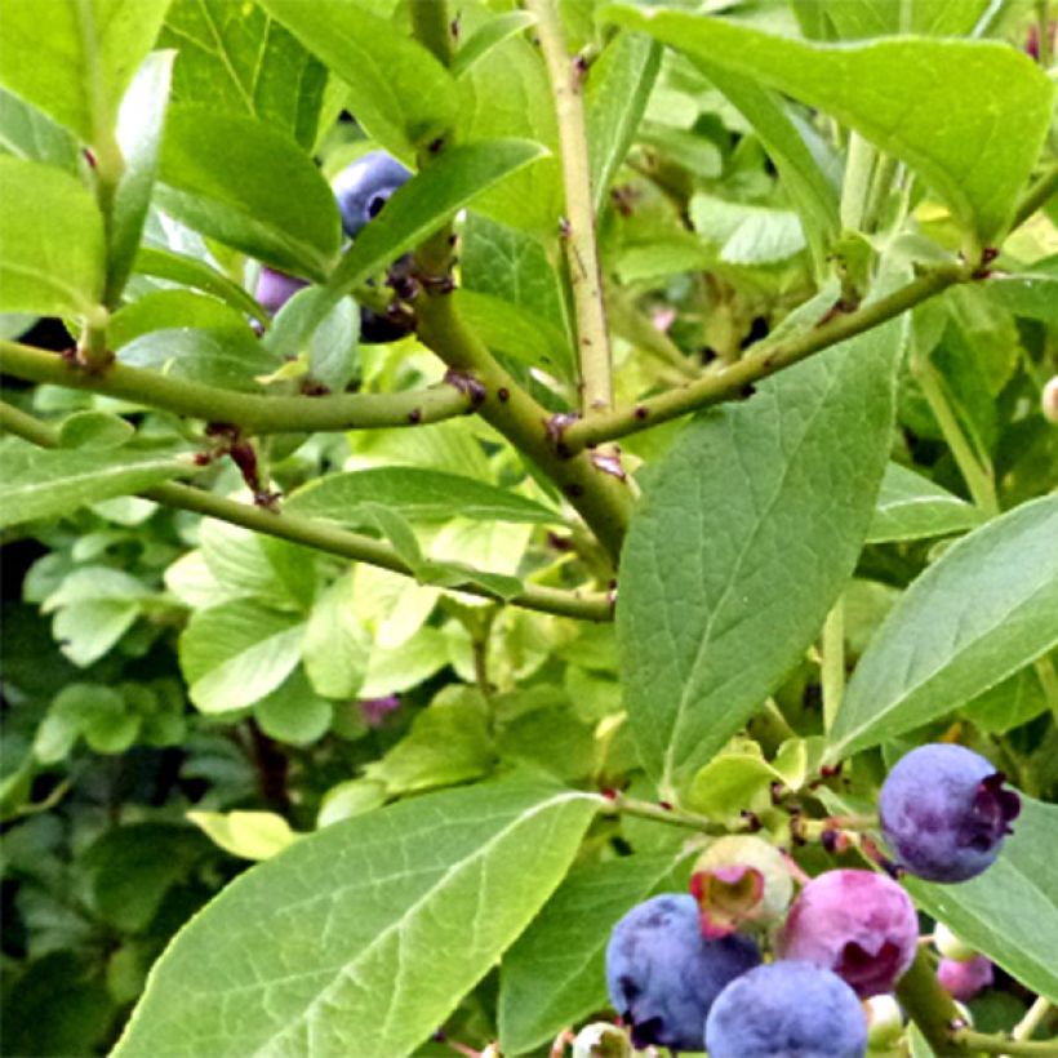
A gripper closing on the blueberry seen at (670, 970) needs an opening of about 15 millimeters.
The width across the cluster of blueberries seen at (355, 216) works out to 21 millimeters.
To grasp the pink-purple berry seen at (853, 929), the gripper must open about 13 millimeters.
The physical width of the green leaf seen at (748, 546) comes out to 23 millimeters.
The estimated length of the green stem seen at (760, 361) is 45 millimeters.
From the viewpoint of this photo, the green stem seen at (760, 361) is 234 millimeters away.
